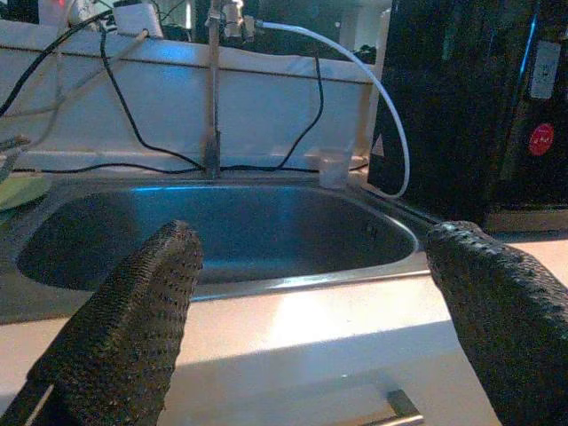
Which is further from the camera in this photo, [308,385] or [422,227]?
[422,227]

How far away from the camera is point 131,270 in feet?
0.241

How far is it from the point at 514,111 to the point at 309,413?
0.421m

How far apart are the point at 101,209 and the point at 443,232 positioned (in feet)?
1.901

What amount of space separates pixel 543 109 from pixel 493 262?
55.8cm

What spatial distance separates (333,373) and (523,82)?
0.415 metres

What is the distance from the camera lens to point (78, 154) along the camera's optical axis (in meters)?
0.639

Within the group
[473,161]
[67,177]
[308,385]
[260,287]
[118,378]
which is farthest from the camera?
[67,177]

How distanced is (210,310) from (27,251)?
9.19 inches

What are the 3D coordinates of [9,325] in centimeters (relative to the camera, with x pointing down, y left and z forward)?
(7.8, 19.2, 24.9)

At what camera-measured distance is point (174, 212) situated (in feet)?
2.067

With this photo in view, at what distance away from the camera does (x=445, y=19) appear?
1.698 ft

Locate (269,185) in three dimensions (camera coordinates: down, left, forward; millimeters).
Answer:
(-52, 31, 679)

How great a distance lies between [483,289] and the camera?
0.247 feet

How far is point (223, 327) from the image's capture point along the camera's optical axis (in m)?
0.260

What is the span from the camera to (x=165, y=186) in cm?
61.9

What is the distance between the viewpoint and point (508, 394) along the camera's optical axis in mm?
69

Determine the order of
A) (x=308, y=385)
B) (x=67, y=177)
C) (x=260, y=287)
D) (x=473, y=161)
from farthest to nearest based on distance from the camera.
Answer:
(x=67, y=177)
(x=473, y=161)
(x=260, y=287)
(x=308, y=385)

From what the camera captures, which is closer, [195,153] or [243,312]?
[243,312]

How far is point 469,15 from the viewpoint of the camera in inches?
18.97

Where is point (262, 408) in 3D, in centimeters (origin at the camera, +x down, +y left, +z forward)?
(14.2, 1.7, 26.0)

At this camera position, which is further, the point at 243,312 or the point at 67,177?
the point at 67,177

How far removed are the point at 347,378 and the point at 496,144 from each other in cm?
35.8
